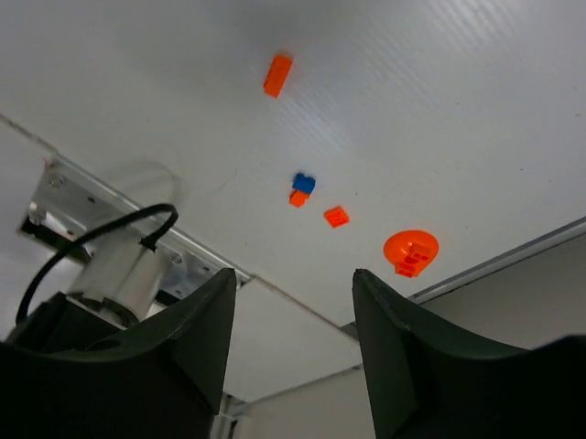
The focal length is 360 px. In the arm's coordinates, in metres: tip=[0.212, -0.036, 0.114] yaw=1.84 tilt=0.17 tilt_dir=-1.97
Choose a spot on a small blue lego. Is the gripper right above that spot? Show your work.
Small blue lego: at (304, 183)
Where the gripper would land: (319, 122)
Offset right in the picture: about -0.009 m
Offset up in the picture: about -0.048 m
Picture right, in the arm's axes = (cos(yaw), sin(yaw)) = (cos(1.84), sin(1.84)) = (-0.266, 0.964)
Picture up, in the arm's axes = (-sin(yaw), cos(yaw)) = (-0.964, -0.266)
Move = offset right * picture right + offset up * picture up = -0.009 * (-0.266, 0.964) + (-0.048) * (-0.964, -0.266) = (0.049, 0.004) m
Target = tip + move = (0.212, -0.036) + (0.049, 0.004) = (0.261, -0.032) m
Distance to move = sqrt(0.049^2 + 0.004^2) = 0.049 m
Lined up (within 0.02 m)? 0.049 >= 0.02, so no
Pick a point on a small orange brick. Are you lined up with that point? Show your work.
Small orange brick: at (336, 215)
Where the gripper would land: (319, 122)
Offset right in the picture: about 0.018 m
Offset up in the picture: about -0.082 m
Picture right, in the arm's axes = (cos(yaw), sin(yaw)) = (cos(1.84), sin(1.84)) = (-0.266, 0.964)
Picture up, in the arm's axes = (-sin(yaw), cos(yaw)) = (-0.964, -0.266)
Move = offset right * picture right + offset up * picture up = 0.018 * (-0.266, 0.964) + (-0.082) * (-0.964, -0.266) = (0.074, 0.039) m
Target = tip + move = (0.212, -0.036) + (0.074, 0.039) = (0.286, 0.003) m
Distance to move = sqrt(0.074^2 + 0.039^2) = 0.084 m
Lined up (within 0.02 m)? 0.084 >= 0.02, so no
